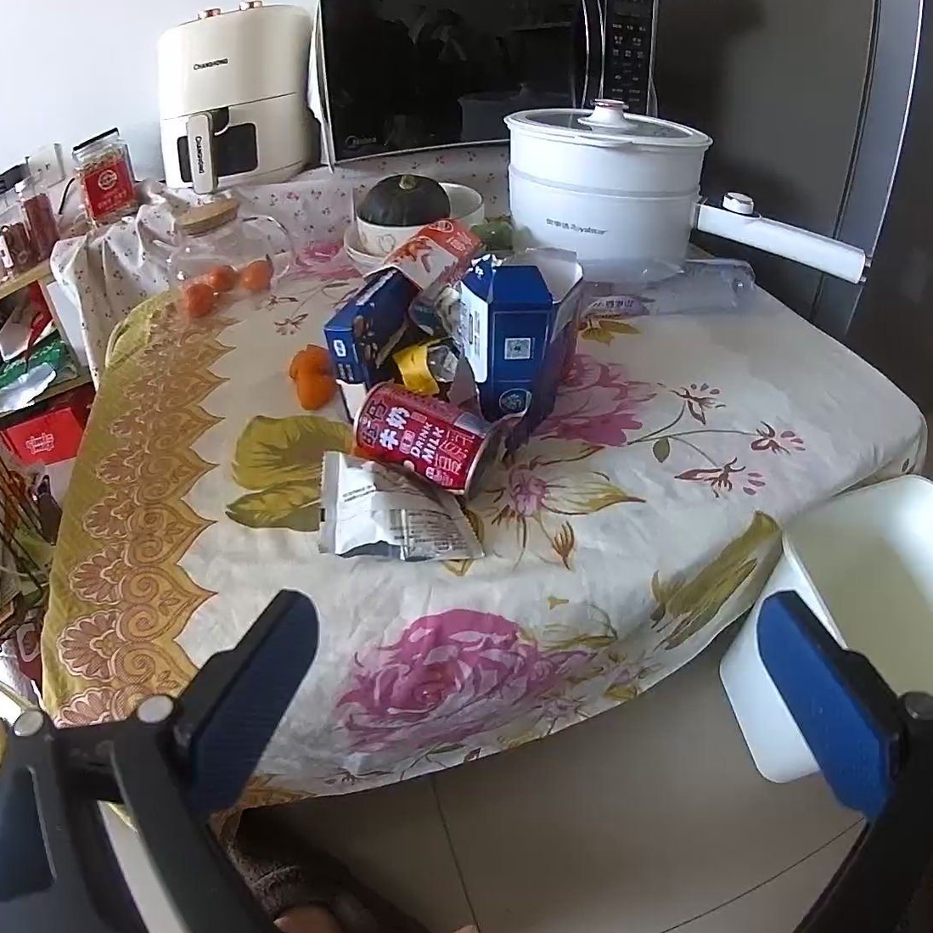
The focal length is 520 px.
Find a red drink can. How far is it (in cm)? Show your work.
Location: (447, 445)
Edge pixels: (412, 471), (441, 400)
Apparent size = sqrt((441 - 412)^2 + (471 - 400)^2) = 77 px
True size: about 4.7 cm
Distance from the camera = focal length * true size / apparent size = 520 * 4.7 / 77 = 31.7 cm
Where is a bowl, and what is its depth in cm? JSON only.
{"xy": [466, 203], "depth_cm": 57.1}
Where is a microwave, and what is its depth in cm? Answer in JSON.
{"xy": [419, 58], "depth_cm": 50.4}
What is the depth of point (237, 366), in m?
0.45
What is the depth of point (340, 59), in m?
0.47
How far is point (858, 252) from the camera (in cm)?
45.8
